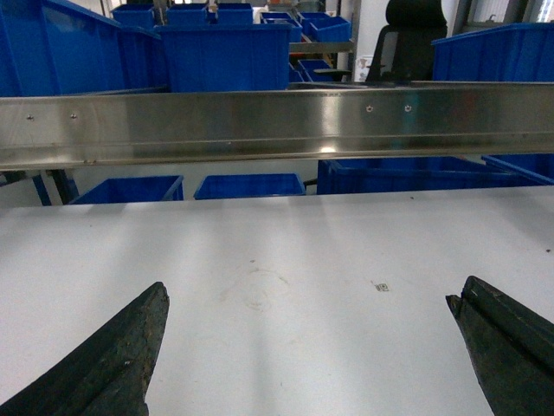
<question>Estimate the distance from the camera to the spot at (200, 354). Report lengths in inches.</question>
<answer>12.8in</answer>
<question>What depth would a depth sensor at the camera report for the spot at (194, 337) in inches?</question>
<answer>13.5in</answer>
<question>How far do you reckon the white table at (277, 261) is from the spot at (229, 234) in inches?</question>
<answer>3.7in</answer>
